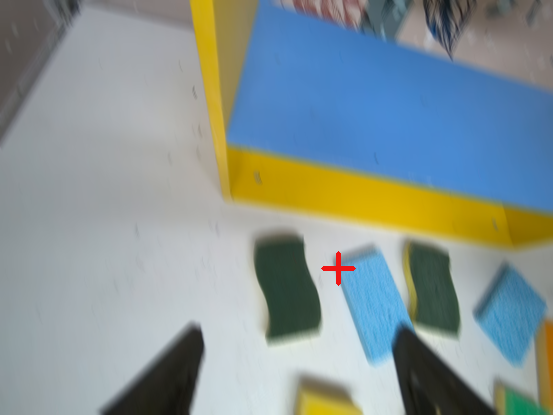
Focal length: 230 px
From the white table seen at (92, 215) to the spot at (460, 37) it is 724mm.
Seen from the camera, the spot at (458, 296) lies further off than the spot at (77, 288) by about 55mm.
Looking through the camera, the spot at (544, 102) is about 309mm away.
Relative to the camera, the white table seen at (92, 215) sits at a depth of 318mm.
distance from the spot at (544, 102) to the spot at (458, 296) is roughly 301mm
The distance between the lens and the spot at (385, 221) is 358mm.
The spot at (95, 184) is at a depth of 332mm.
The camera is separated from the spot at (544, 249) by 397mm.
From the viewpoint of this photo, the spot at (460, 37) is 452mm away.
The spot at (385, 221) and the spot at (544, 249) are 339mm apart.
